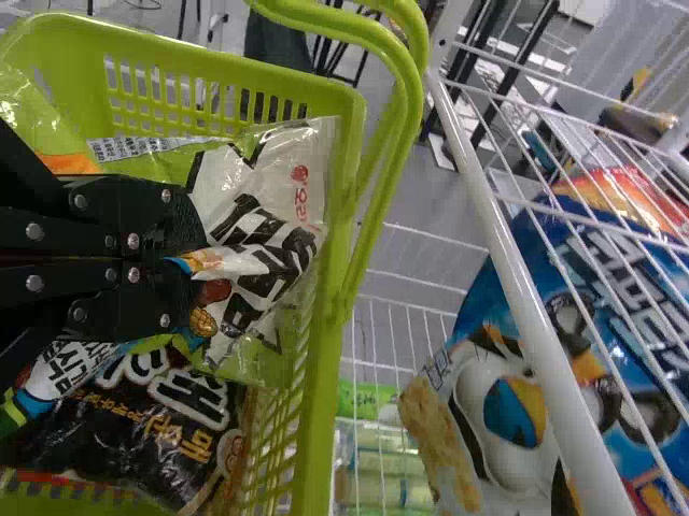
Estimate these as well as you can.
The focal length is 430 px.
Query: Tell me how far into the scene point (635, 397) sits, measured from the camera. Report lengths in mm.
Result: Around 270 millimeters
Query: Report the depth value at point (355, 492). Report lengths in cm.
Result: Around 58.0 centimeters
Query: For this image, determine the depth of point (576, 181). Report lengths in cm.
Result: Around 35.8 centimeters
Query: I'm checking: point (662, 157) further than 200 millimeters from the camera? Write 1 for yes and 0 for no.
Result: 1
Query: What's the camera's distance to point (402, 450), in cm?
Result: Around 61.4 centimeters
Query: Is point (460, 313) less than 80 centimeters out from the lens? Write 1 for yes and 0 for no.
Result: 1
